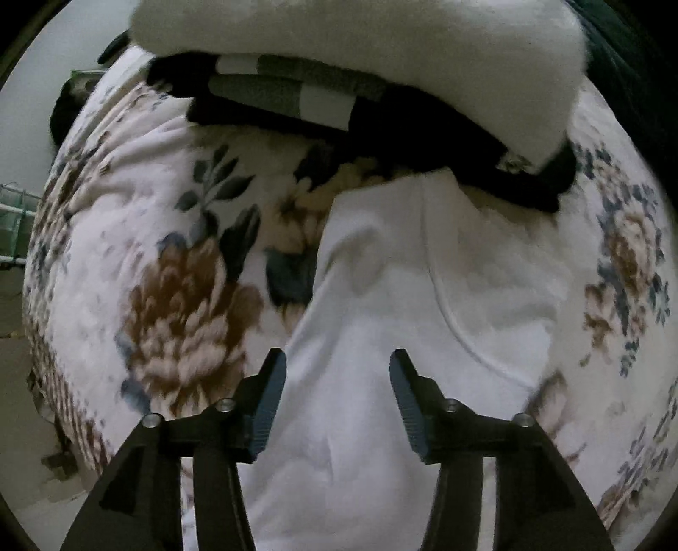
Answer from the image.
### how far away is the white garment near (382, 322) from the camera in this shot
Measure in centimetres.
15.5 cm.

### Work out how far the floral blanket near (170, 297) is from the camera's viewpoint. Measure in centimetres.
Maybe 16.5 cm.

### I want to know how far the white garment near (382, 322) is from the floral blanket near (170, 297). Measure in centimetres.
It comes to 15.3 cm.

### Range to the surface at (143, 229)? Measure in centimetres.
The depth is 16.8 cm.

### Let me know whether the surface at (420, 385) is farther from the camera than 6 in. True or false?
false

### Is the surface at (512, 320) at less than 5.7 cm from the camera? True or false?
false

